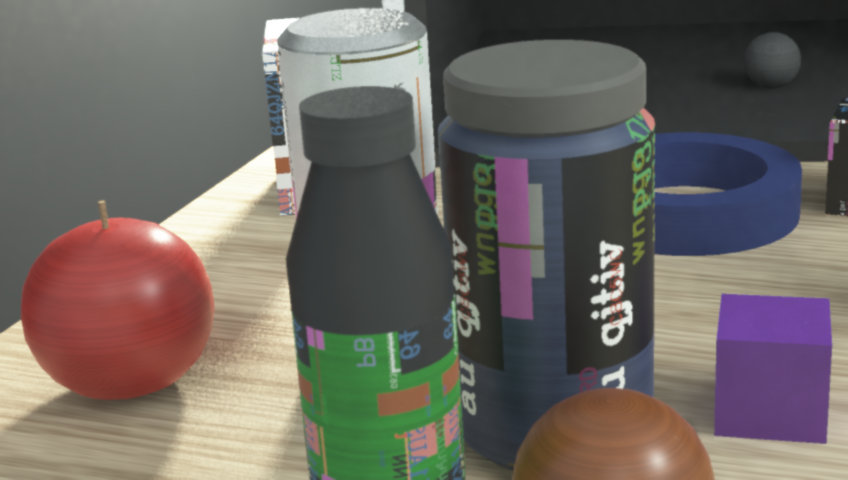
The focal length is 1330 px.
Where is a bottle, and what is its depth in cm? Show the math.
Location: (372, 298)
Edges: (289, 291), (453, 280)
Size in pixels = √((453 − 289)² + (291 − 280)²) = 164 px
Real size ≈ 4.4 cm
Distance from the camera = focal length × real size / size in pixels = 1330 × 4.4 / 164 = 35.7 cm
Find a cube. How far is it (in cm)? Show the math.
Location: (773, 368)
Edges: (769, 439), (776, 296)
Size in pixels = √((776 − 769)² + (439 − 296)²) = 143 px
Real size ≈ 5.0 cm
Distance from the camera = focal length × real size / size in pixels = 1330 × 5.0 / 143 = 46.5 cm
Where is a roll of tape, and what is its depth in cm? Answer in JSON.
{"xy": [723, 211], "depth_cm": 58.8}
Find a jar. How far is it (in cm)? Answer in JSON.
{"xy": [547, 230], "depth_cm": 39.6}
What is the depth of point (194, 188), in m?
1.144
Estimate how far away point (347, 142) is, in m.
0.337
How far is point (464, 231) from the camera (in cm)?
41.1
